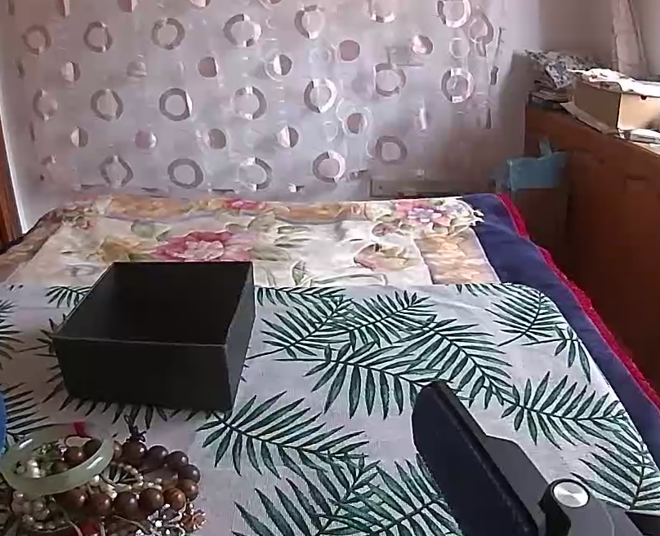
Operator: Which of the spot at pixel 548,274 or the spot at pixel 112,157 is the shorter distance from the camera? Reply in plain English.
Robot: Closer: the spot at pixel 548,274
Operator: Which of the spot at pixel 198,218 or the spot at pixel 443,160 is the shorter distance from the camera? Reply in plain English.
Robot: Closer: the spot at pixel 198,218
Operator: At what distance from the camera does the spot at pixel 327,139 appear? Reply in plain English.
Robot: Somewhere near 7 feet.
Operator: How far does the camera sit from the spot at pixel 285,179? Reply in plain English.
Robot: The depth is 7 feet.
Operator: Find the depth of the spot at pixel 549,86. Reply in plain English.
Robot: Somewhere near 7 feet.
Operator: how far is the spot at pixel 285,179 from the spot at pixel 198,218 in real life
Reply in plain English.
Robot: My estimate is 3 feet.
